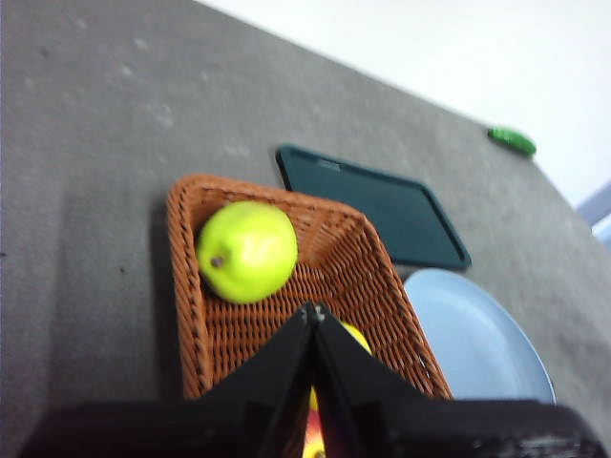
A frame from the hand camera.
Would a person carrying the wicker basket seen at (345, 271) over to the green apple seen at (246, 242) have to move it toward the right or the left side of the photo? Left
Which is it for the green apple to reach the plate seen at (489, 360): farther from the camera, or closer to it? Farther
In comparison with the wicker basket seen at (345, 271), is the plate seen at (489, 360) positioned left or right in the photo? Right
